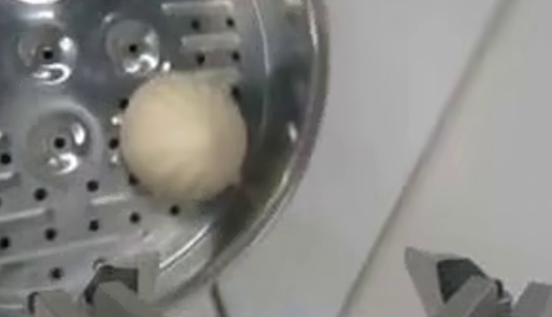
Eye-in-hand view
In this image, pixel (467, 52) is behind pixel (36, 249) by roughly 12.8 inches.
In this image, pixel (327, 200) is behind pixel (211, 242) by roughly 9.3 inches.
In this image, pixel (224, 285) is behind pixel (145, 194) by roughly 6.5 inches.
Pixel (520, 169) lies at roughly 21.4 inches from the camera.
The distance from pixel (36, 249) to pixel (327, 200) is 11.8 inches.
